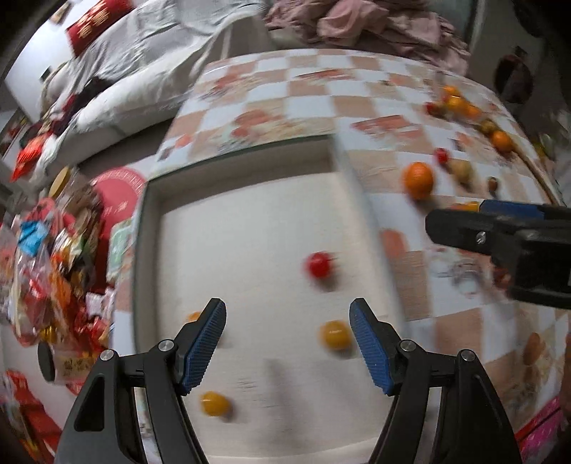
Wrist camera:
### Which sits in front relative to the camera, pixel (248, 106) or pixel (285, 211)?
Pixel (285, 211)

### distance from camera to pixel (441, 108)?
0.238 m

### What is the depth value of pixel (266, 396)?
0.144 m

### For this image, determine the depth of pixel (406, 318).
0.162 m

### depth from camera for pixel (319, 65)
0.330 m

### I want to know how far pixel (310, 336) is from the camera.
0.161 m

### Calculate the distance from pixel (310, 336) to pixel (319, 65).
0.463 m

